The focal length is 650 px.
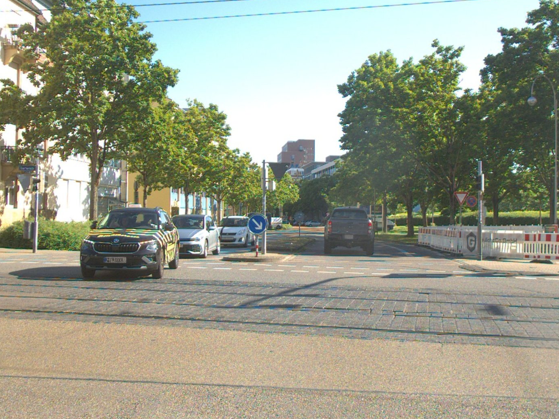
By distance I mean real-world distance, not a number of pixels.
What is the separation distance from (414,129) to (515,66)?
9.58 m

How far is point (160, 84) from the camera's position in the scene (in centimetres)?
3513

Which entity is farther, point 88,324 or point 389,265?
point 389,265

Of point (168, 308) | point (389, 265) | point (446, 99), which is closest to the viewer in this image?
point (168, 308)

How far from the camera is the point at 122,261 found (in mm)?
13738

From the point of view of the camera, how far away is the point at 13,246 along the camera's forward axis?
28698mm

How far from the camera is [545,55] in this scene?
33.1 m

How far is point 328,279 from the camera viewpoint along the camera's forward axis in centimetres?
1473

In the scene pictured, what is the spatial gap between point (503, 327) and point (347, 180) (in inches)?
2105

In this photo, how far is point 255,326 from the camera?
805 centimetres

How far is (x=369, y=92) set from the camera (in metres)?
41.3

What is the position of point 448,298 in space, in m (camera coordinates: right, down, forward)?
(2.90, 1.46, 11.26)

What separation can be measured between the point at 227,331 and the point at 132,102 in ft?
92.1

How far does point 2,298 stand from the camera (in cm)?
1056

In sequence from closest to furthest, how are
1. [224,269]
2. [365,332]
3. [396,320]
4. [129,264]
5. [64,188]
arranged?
1. [365,332]
2. [396,320]
3. [129,264]
4. [224,269]
5. [64,188]

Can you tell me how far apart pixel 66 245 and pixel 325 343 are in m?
23.5

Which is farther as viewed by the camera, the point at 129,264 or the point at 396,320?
the point at 129,264

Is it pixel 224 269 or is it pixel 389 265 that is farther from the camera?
pixel 389 265

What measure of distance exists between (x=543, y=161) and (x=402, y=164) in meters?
10.0

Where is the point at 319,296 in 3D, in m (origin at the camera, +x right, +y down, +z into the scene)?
(0.70, 1.44, 11.28)

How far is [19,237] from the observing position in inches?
1129

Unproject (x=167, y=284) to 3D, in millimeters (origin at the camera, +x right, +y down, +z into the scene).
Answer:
(-2231, 1430, 13099)

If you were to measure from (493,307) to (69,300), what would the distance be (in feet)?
21.9
